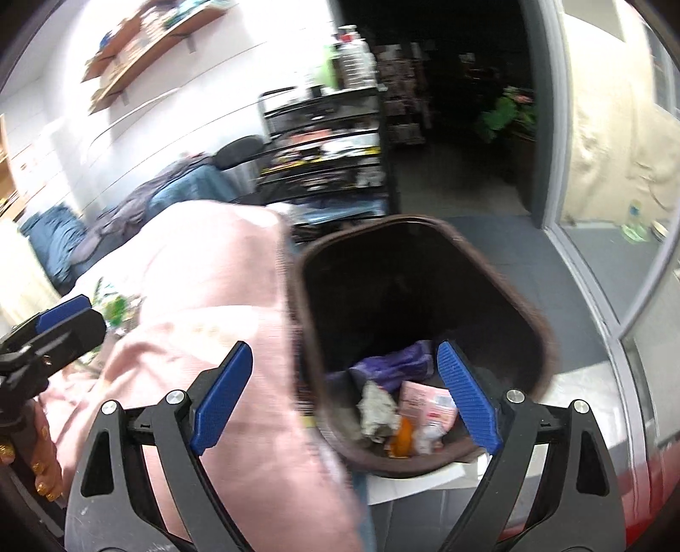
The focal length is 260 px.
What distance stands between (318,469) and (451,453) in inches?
3.54

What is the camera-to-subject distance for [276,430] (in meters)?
0.155

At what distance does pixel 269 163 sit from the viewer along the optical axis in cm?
66.6

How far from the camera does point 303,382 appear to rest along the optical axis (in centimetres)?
19.4

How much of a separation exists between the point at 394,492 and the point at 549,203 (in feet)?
4.895

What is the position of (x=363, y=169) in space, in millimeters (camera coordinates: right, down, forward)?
(45, -260, 610)

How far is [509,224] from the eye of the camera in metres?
1.330

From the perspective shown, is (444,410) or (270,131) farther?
(270,131)

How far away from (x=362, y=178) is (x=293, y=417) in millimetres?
569

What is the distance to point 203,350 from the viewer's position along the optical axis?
16.5 cm

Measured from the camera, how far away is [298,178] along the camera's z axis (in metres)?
0.625

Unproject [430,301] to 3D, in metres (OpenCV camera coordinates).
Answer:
(0.140, 0.044, 0.413)

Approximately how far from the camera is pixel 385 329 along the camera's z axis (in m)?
0.478

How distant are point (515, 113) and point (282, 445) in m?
2.036

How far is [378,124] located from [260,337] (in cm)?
62.1

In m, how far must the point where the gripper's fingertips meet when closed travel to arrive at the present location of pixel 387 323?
0.354

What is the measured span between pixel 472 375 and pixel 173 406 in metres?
0.104

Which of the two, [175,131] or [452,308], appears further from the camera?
[175,131]

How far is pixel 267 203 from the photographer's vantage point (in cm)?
68.1

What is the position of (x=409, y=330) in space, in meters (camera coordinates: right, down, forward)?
(0.124, 0.108, 0.483)

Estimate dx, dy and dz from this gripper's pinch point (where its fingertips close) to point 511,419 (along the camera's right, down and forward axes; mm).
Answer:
(50, 8, -71)

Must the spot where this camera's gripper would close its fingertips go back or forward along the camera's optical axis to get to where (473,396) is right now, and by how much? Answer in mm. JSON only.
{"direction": "back", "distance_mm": 54}

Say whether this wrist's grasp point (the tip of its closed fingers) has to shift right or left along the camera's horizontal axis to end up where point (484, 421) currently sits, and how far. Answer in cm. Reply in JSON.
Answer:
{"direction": "right", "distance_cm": 4.3}

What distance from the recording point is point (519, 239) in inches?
47.66

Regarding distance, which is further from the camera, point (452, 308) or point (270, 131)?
point (270, 131)

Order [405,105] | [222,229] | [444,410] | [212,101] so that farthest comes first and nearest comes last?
[405,105] → [212,101] → [444,410] → [222,229]

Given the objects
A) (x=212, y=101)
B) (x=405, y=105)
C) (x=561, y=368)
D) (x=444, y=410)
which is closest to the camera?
(x=444, y=410)
